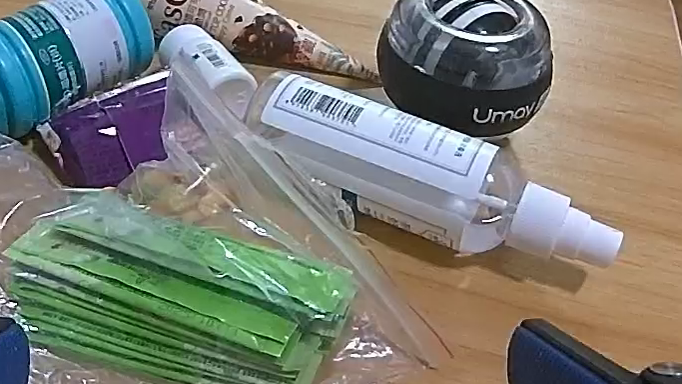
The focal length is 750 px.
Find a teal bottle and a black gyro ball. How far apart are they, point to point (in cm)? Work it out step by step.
Teal bottle: pixel (38, 73), depth ≈ 27.6 cm
Black gyro ball: pixel (467, 58), depth ≈ 26.4 cm
Gap in the image plane ≈ 16.1 cm
Depth gap = 27.6 - 26.4 = 1.2 cm
Distance = sqrt(gap in the image plane^2 + depth gap^2) = sqrt(16.1^2 + 1.2^2) = 16.1 cm
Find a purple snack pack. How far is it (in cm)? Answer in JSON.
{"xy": [113, 133], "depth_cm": 27.4}
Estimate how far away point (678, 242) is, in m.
0.26
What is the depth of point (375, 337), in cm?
20.8
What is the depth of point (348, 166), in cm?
24.6
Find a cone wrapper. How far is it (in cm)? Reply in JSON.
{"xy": [238, 13], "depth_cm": 32.8}
